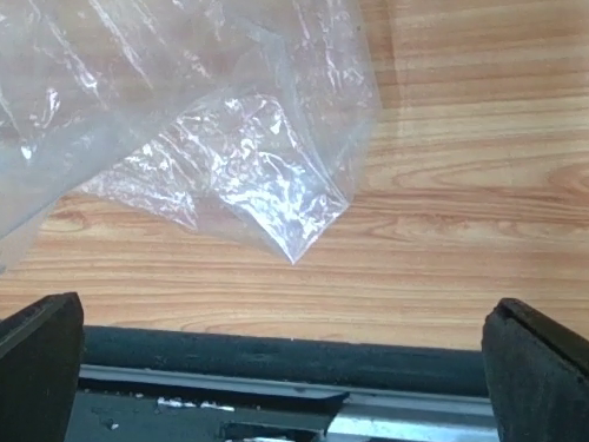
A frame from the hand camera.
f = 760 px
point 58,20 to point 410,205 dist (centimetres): 15
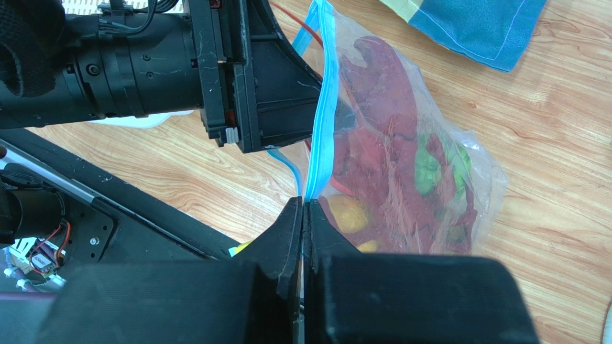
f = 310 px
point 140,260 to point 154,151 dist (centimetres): 15
